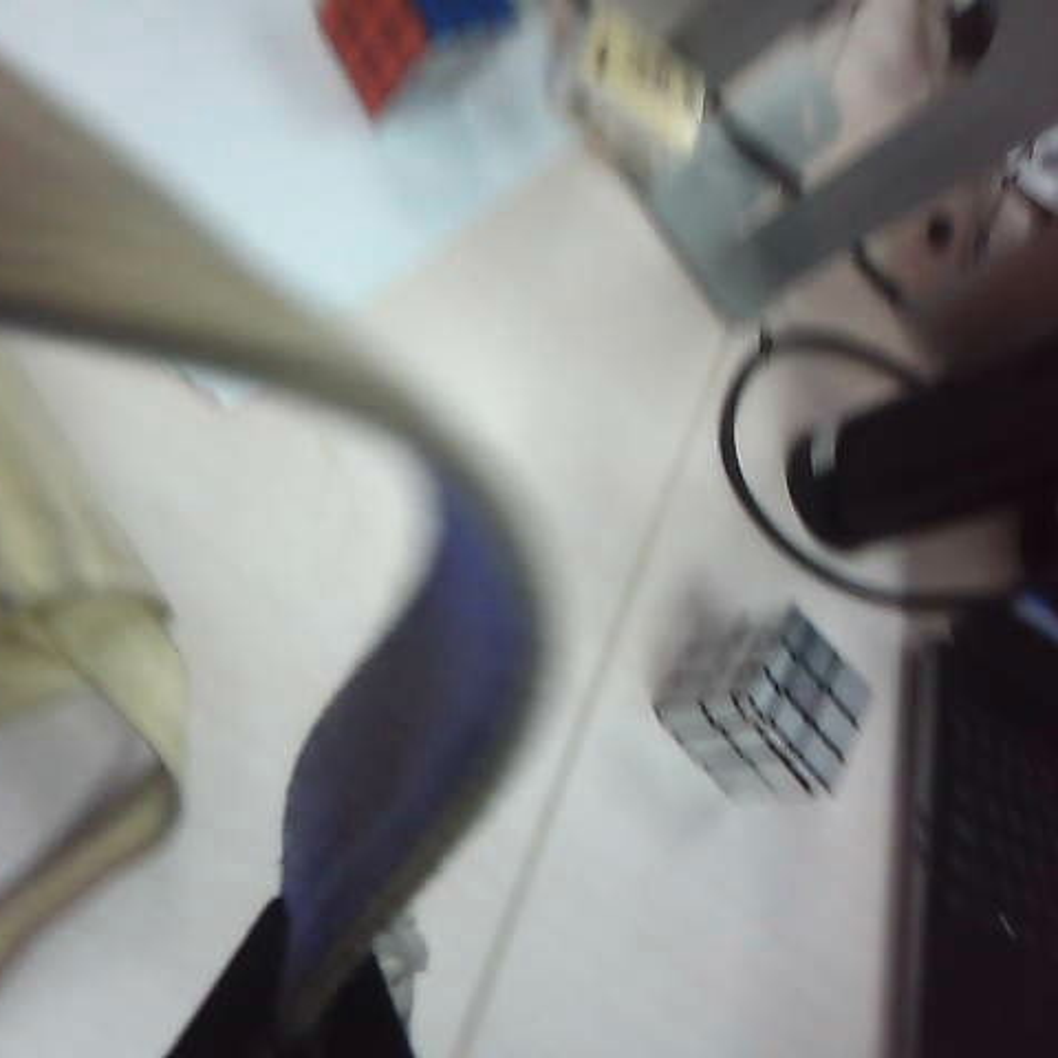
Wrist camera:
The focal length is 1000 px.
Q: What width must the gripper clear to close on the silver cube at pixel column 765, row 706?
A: 8.2 cm
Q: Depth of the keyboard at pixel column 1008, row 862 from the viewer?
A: 53.4 cm
